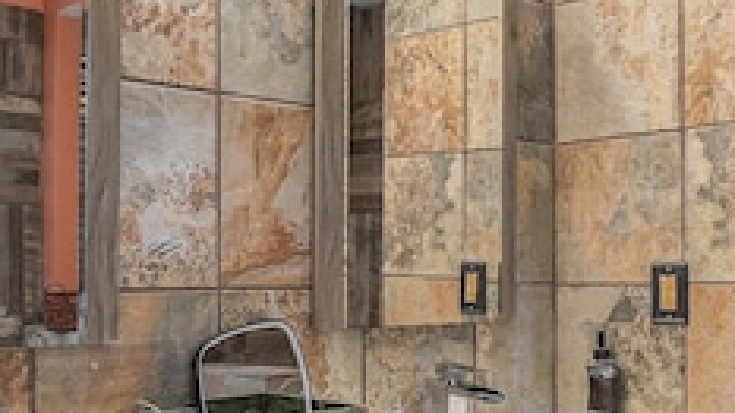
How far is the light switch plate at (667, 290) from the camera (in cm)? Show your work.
Endpoints: (670, 262), (670, 325)
True span ≈ 14.0 cm
Span in the image = 325 - 262 = 63 px
Focal length ≈ 1000 px
Distance from the camera = focal length · true span / span in the image = 1000 · 14.0 / 63 = 222.2 cm
